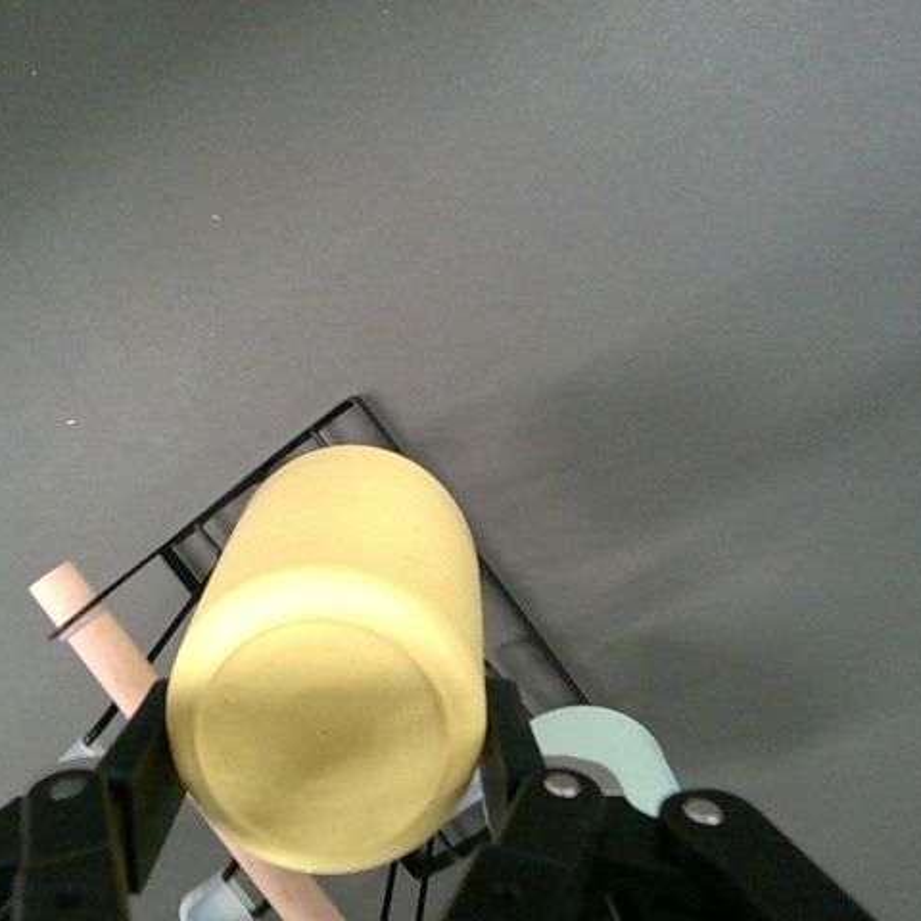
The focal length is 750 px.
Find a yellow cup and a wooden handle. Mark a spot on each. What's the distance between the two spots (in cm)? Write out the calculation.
Yellow cup: pixel (327, 705), depth ≈ 12.7 cm
Wooden handle: pixel (62, 593), depth ≈ 20.3 cm
Gap in the image plane ≈ 7.7 cm
Depth gap = 20.3 - 12.7 = 7.6 cm
Distance = sqrt(gap in the image plane^2 + depth gap^2) = sqrt(7.7^2 + 7.6^2) = 10.8 cm
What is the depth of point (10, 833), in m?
0.11
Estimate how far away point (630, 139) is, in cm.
32.0
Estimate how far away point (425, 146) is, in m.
0.33
